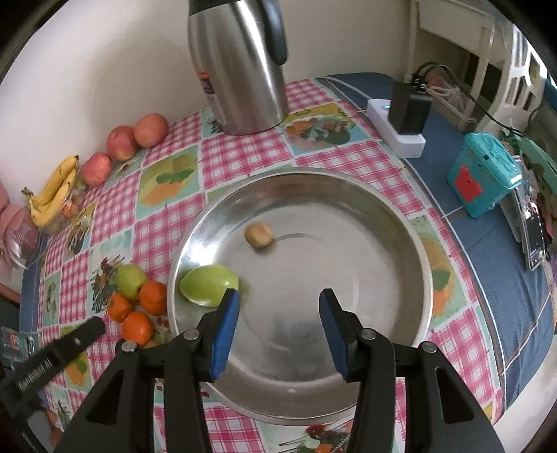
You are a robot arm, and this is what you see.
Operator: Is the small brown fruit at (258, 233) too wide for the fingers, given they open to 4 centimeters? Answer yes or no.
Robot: no
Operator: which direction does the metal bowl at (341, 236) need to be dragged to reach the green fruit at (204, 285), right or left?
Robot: left
